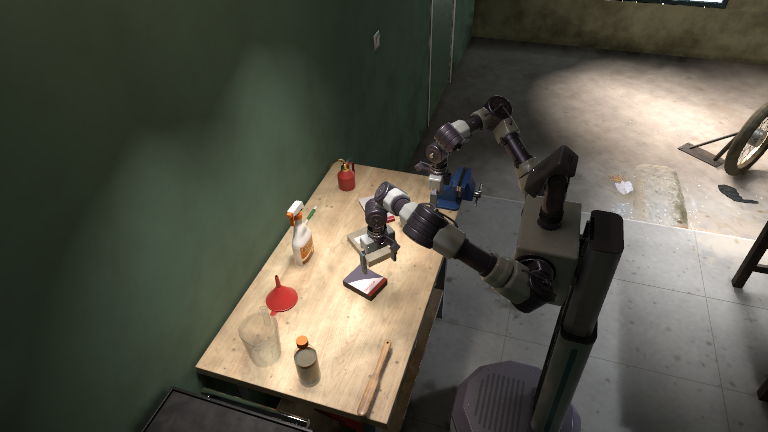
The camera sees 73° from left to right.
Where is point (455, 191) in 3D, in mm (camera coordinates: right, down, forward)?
(303, -104, 2199)

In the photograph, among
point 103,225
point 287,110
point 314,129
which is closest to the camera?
point 103,225

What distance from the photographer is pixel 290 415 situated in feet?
5.05

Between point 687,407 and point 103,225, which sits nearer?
point 103,225

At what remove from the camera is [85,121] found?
3.614 ft

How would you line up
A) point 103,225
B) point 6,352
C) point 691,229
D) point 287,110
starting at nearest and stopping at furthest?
point 6,352 < point 103,225 < point 287,110 < point 691,229

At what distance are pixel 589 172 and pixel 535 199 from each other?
251.0cm

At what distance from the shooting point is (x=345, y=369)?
164.6 centimetres

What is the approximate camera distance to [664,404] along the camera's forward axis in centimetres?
248.0

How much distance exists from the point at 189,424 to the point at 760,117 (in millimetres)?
3790

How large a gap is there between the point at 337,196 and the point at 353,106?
576 mm

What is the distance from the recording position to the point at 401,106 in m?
3.53

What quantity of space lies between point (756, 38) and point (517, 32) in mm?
2268

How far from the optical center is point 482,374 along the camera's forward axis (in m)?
2.35

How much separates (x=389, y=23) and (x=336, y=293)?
5.749ft

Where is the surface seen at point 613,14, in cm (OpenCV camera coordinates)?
(234.1, -205.6, 529.8)

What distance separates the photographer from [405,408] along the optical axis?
88.17 inches

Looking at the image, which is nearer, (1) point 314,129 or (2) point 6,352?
(2) point 6,352

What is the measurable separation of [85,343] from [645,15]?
5.69m

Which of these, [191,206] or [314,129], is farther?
[314,129]

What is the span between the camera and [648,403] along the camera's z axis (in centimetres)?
248.6

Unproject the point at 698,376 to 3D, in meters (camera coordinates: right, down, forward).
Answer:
(1.566, 0.799, 2.587)

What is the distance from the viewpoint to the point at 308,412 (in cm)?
223.8
